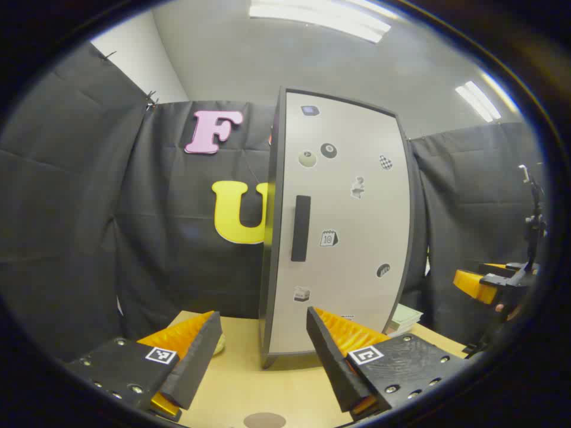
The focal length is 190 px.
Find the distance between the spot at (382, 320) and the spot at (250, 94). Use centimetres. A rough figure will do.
293 cm

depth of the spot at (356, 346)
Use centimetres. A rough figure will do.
8 cm

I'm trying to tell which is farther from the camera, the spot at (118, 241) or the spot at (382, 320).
the spot at (118, 241)

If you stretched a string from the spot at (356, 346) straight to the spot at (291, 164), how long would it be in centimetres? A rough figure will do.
37 cm

